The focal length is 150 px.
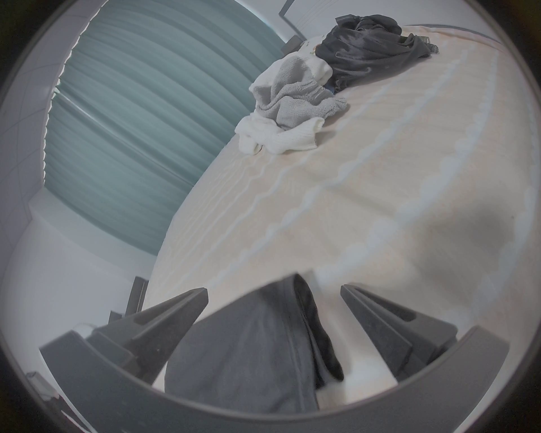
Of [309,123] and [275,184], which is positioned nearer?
[309,123]

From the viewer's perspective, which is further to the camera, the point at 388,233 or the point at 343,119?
the point at 343,119

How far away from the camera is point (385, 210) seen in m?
0.092

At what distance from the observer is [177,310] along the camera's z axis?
0.058 m

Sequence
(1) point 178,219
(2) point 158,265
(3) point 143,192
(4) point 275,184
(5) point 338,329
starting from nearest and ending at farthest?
(5) point 338,329 → (4) point 275,184 → (2) point 158,265 → (1) point 178,219 → (3) point 143,192

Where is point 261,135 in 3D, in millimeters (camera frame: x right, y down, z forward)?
(-17, -163, 271)

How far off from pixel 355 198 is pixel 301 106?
174mm

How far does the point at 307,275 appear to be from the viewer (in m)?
0.115

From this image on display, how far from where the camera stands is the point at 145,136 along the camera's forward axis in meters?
1.045

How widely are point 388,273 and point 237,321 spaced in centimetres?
14.7

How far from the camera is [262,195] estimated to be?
23.1cm

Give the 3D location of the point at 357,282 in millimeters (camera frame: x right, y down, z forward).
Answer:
(60, 45, 85)

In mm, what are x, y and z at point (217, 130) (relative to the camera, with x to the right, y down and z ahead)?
(-503, -817, 1222)

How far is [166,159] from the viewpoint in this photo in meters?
1.258

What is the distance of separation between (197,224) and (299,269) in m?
0.425

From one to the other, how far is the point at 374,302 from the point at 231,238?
214mm

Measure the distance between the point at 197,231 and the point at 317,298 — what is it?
0.400 meters

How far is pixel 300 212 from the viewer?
15.5 cm

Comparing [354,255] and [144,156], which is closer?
[354,255]

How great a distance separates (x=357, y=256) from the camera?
0.309ft

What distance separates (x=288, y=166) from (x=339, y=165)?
0.284 feet

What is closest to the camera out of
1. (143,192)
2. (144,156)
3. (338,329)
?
(338,329)

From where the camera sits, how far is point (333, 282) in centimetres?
9.8
